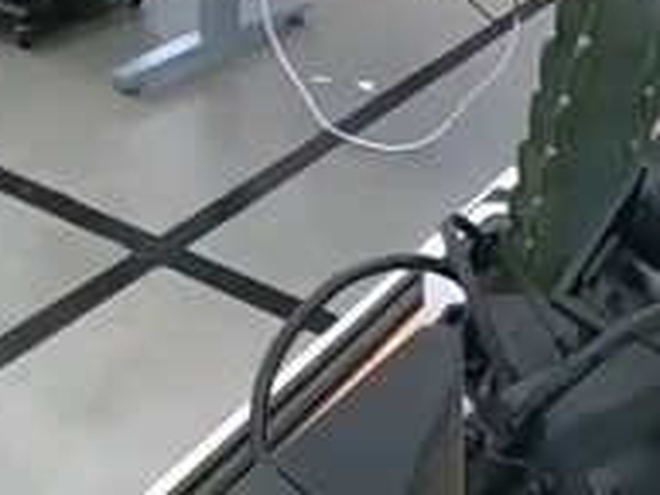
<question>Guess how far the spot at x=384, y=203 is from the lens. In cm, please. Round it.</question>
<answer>Its depth is about 277 centimeters.</answer>
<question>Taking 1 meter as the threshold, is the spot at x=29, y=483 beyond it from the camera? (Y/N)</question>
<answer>Y.</answer>
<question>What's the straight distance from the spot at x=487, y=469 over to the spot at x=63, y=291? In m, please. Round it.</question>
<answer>2.16 meters</answer>
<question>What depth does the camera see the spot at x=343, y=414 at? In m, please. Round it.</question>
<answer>Maybe 0.08 meters.</answer>
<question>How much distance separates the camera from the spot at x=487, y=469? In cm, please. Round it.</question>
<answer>Roughly 33 centimeters.</answer>
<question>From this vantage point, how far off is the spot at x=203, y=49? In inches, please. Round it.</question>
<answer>It's roughly 134 inches from the lens.</answer>
